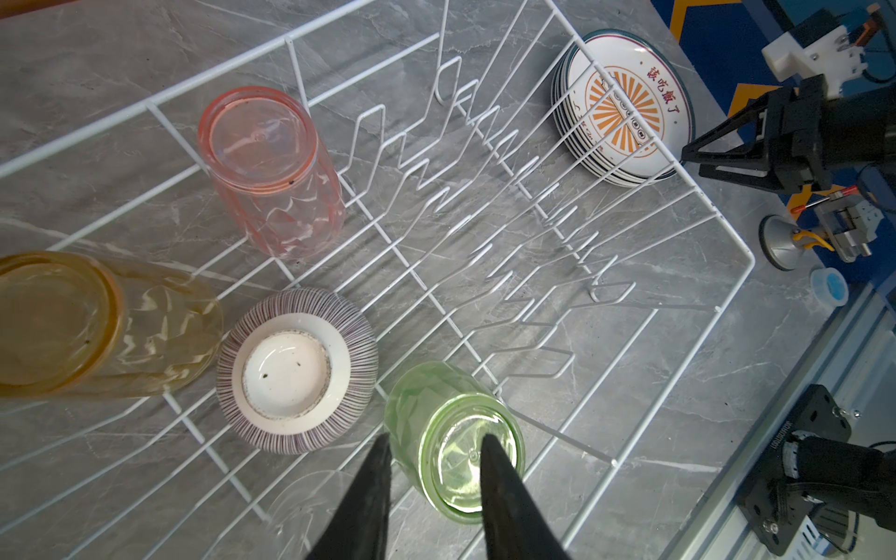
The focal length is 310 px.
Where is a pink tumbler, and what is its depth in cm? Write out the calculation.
Location: (262, 148)
Opposite edges: (221, 198), (324, 146)
Apparent size = √((324 - 221)² + (198 - 146)²) = 115 px
True size ≈ 6.6 cm
Depth = focal length × true size / apparent size = 310 × 6.6 / 115 = 17.8 cm
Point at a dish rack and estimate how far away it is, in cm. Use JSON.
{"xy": [493, 249], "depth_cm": 32.8}
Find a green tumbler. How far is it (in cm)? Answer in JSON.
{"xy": [443, 411], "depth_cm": 17.7}
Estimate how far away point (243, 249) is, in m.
0.270
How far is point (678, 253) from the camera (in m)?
0.393
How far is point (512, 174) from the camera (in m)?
0.339
